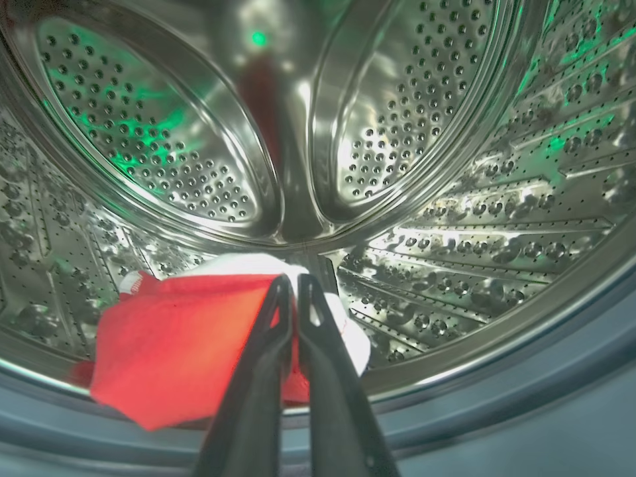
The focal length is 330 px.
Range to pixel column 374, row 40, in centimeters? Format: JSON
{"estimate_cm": 27}
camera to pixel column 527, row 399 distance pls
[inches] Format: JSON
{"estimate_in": 5}
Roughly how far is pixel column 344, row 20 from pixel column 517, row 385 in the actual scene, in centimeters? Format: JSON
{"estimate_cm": 27}
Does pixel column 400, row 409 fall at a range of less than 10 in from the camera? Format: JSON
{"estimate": true}
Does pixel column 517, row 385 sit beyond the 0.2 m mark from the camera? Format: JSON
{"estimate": false}
